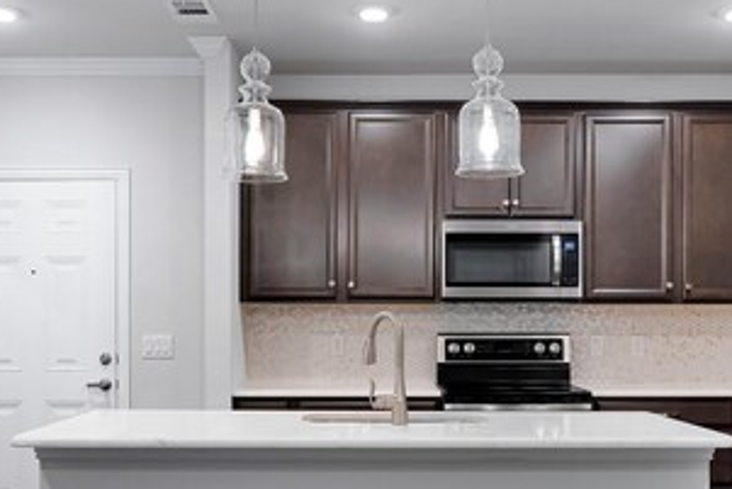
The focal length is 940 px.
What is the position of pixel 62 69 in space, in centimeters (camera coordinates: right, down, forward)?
(-160, -92, 510)

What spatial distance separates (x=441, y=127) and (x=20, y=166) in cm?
225

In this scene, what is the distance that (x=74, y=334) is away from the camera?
5.02 meters

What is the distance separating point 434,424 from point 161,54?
9.05ft

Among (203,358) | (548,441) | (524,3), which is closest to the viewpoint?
(548,441)

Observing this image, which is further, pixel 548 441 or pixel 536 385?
pixel 536 385

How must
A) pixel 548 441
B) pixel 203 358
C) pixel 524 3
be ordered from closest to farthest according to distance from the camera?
pixel 548 441
pixel 524 3
pixel 203 358

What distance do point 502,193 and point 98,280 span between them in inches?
86.5

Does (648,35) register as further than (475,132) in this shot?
Yes

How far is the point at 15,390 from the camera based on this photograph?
16.5 feet

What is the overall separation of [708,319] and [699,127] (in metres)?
1.10

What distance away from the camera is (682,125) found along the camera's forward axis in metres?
5.08

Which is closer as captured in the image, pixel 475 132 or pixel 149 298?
pixel 475 132

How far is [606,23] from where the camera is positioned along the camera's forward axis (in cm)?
439

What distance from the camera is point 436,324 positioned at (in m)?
5.31

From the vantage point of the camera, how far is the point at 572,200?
16.5ft

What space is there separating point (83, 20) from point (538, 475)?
2.96 m

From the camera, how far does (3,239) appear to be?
5073mm

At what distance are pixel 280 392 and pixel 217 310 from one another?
526mm

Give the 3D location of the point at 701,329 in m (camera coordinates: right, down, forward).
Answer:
(1.92, 0.49, 5.31)

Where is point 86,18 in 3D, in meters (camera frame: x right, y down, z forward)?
(-1.27, -1.02, 4.39)

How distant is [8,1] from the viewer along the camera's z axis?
417 cm

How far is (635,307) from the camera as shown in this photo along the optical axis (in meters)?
5.31
